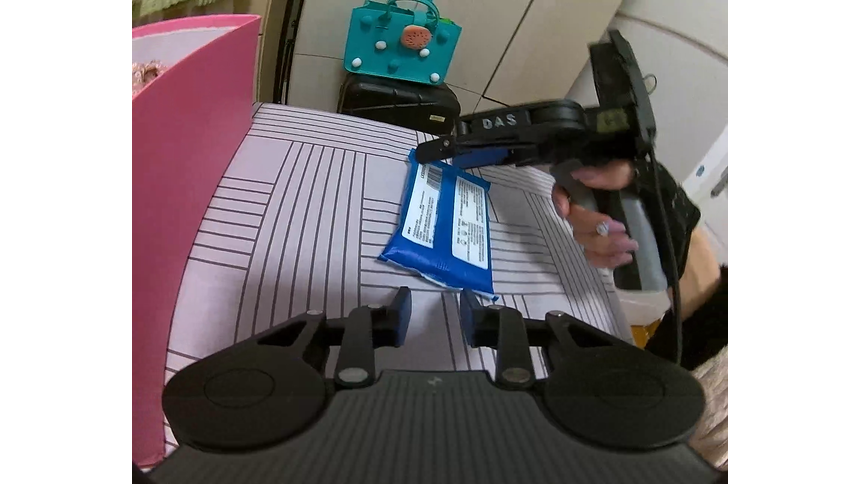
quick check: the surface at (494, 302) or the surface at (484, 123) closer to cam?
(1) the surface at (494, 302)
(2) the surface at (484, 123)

(2)

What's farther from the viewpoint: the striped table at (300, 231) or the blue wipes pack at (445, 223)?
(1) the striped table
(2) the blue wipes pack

(2)

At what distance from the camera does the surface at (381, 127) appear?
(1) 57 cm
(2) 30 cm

(2)

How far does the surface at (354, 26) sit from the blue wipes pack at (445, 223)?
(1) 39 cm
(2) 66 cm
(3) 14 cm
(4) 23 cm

(2)

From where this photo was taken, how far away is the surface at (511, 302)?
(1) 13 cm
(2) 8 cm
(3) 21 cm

(3)

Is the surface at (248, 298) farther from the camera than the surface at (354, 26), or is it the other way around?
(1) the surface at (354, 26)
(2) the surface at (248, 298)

(1)

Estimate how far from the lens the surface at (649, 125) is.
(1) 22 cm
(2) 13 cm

(2)

